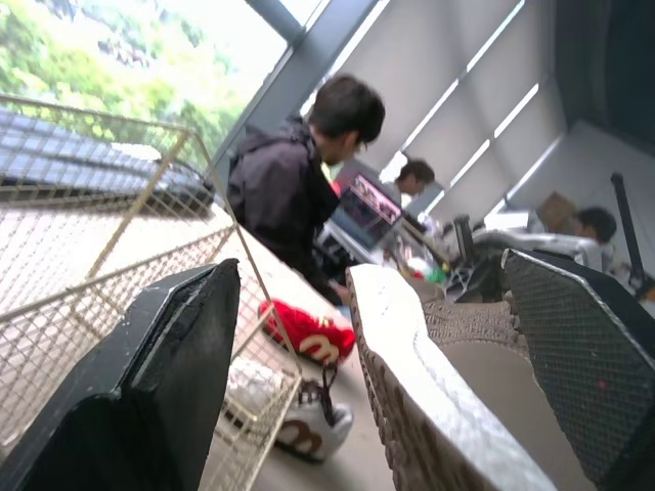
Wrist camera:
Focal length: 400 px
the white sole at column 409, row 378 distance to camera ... 70 mm
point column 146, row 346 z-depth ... 63 mm
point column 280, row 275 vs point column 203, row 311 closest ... point column 203, row 311
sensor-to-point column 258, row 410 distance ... 384 mm
